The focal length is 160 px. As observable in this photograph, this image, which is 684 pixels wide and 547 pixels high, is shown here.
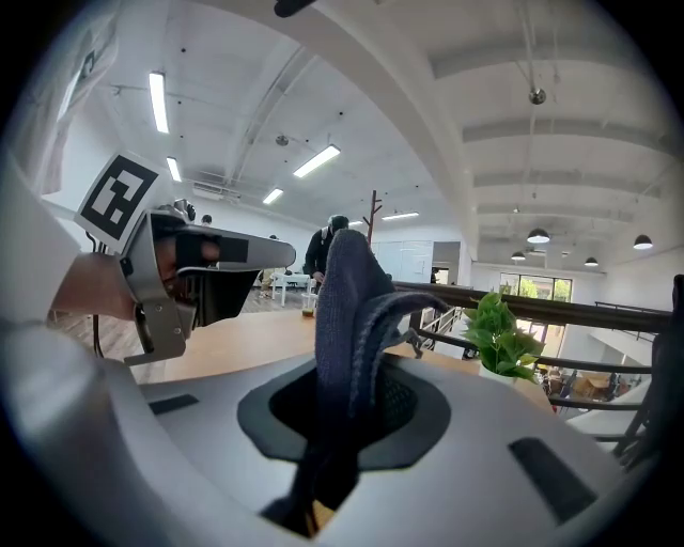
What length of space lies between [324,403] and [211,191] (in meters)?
5.858

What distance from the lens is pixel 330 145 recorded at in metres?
2.032

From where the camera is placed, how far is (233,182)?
4.076m

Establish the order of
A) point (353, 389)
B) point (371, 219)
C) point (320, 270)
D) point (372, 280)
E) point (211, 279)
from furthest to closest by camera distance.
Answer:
point (320, 270), point (371, 219), point (211, 279), point (372, 280), point (353, 389)

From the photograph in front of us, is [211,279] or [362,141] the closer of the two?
[211,279]

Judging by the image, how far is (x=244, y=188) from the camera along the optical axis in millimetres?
4381

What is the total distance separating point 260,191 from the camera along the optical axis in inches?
187.17

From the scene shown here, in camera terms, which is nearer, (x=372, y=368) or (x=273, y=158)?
(x=372, y=368)

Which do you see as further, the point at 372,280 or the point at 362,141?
the point at 362,141

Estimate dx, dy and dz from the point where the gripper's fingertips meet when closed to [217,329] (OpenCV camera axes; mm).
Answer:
(-472, 164, 388)

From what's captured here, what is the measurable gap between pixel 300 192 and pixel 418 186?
376.1 cm

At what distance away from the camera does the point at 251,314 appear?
73.1 cm

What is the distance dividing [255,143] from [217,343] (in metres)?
4.266

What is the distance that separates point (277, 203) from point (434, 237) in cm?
549.2

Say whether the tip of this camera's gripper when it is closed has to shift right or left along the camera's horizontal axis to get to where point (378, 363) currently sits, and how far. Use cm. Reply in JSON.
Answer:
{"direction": "right", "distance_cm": 2.5}

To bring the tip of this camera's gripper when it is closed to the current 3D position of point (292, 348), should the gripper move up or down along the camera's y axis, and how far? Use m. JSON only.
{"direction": "down", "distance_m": 0.205}

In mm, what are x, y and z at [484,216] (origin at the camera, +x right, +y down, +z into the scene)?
(4390, -1750, 4017)

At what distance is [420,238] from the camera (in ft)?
16.490

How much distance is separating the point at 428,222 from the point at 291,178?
448.5cm

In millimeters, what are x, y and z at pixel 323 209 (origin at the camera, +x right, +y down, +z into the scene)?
(-913, -2565, 6414)

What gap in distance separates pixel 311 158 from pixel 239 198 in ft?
11.521

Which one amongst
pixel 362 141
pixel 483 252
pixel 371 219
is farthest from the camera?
pixel 483 252

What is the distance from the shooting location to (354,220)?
612.8 cm

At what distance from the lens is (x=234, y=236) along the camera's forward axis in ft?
0.350

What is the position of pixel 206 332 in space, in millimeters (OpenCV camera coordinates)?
(-490, 216, 449)

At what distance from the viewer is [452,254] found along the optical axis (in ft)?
14.402

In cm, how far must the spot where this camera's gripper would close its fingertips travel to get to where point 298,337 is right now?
55.7
